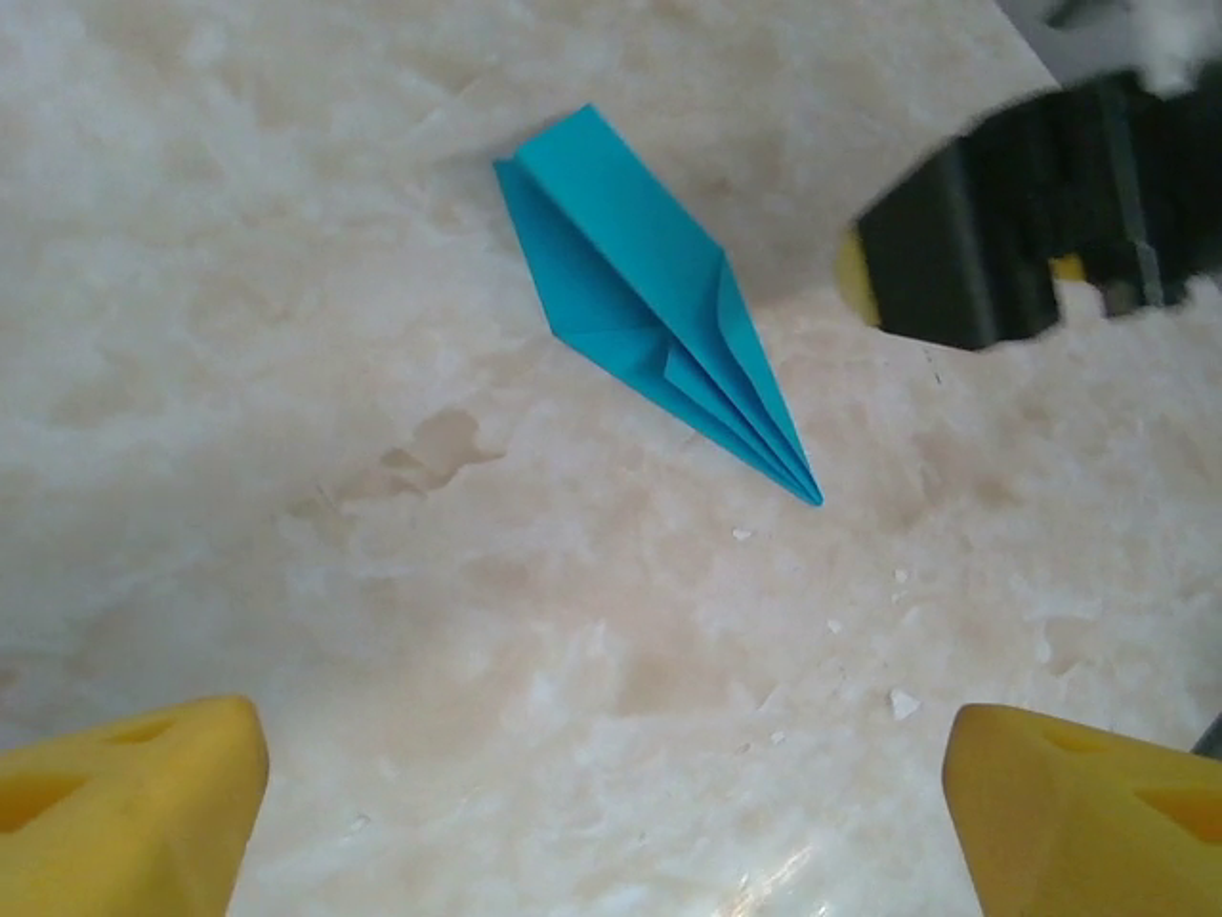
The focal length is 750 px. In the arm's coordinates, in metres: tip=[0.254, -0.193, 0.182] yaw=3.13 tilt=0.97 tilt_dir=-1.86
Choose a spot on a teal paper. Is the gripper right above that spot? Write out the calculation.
Teal paper: pixel (638, 291)
Spot straight below the gripper: (401, 797)
Gap right in the image ≈ 0.066 m
Gap up in the image ≈ 0.188 m
Image right, in the arm's axes = (cos(yaw), sin(yaw)) = (cos(3.13), sin(3.13)) = (-1.000, 0.012)
Image up, in the arm's axes = (-sin(yaw), cos(yaw)) = (-0.012, -1.000)
Move = gap right · image right + gap up · image up = 0.066 · (-1.000, 0.012) + 0.188 · (-0.012, -1.000) = (-0.068, -0.187) m
New position = tip + move = (0.254, -0.193) + (-0.068, -0.187) = (0.186, -0.380) m
Length of the move = √((-0.068)² + (-0.187)²) = 0.199 m
Lined up (within 0.02 m)? 0.199 ≥ 0.02, so no
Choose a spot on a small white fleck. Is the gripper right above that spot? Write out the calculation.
Small white fleck: pixel (905, 705)
Spot straight below the gripper: (401, 797)
Gap right in the image ≈ 0.203 m
Gap up in the image ≈ 0.040 m
Image right, in the arm's axes = (cos(yaw), sin(yaw)) = (cos(3.13), sin(3.13)) = (-1.000, 0.012)
Image up, in the arm's axes = (-sin(yaw), cos(yaw)) = (-0.012, -1.000)
Move = gap right · image right + gap up · image up = 0.203 · (-1.000, 0.012) + 0.040 · (-0.012, -1.000) = (-0.203, -0.038) m
New position = tip + move = (0.254, -0.193) + (-0.203, -0.038) = (0.051, -0.231) m
Length of the move = √((-0.203)² + (-0.038)²) = 0.207 m
Lined up (within 0.02 m)? 0.207 ≥ 0.02, so no
